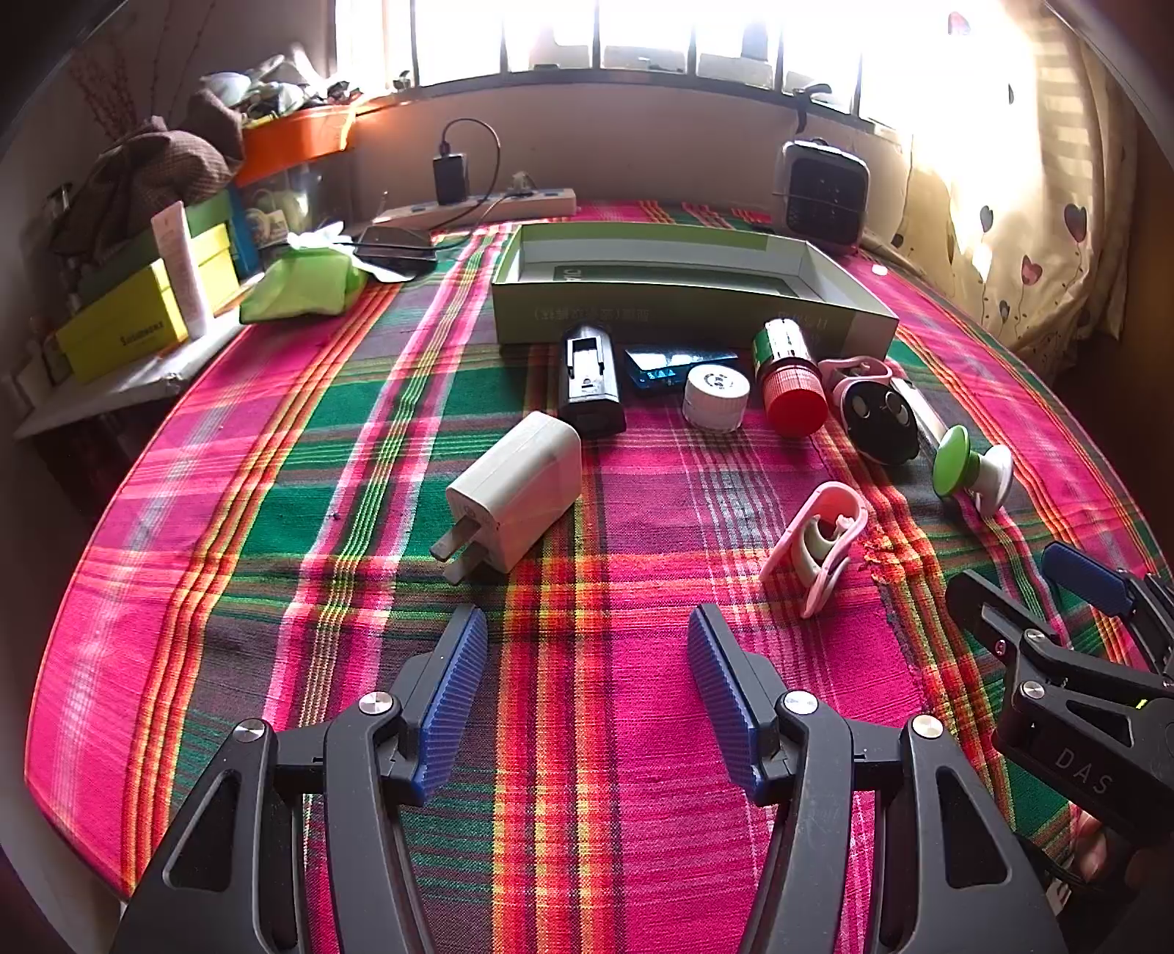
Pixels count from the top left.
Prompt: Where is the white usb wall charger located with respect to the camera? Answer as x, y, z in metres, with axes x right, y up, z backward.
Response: [-0.018, 0.000, -0.123]

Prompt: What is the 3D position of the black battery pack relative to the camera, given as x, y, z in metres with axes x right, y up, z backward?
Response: [0.001, 0.047, -0.175]

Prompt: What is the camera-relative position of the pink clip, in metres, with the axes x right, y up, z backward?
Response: [0.074, -0.014, -0.130]

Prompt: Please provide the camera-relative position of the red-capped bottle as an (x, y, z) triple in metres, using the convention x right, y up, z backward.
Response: [0.086, 0.053, -0.172]

